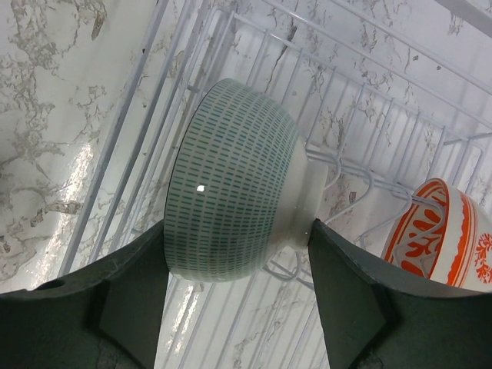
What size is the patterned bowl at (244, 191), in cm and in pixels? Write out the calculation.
Physical size ≈ 8.7 cm
Opposite edges: (216, 281), (273, 101)
Size in pixels = √((273 − 216)² + (281 − 101)²) = 189 px
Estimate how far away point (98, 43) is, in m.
0.22
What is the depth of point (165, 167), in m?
0.24
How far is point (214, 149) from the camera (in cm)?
11.6
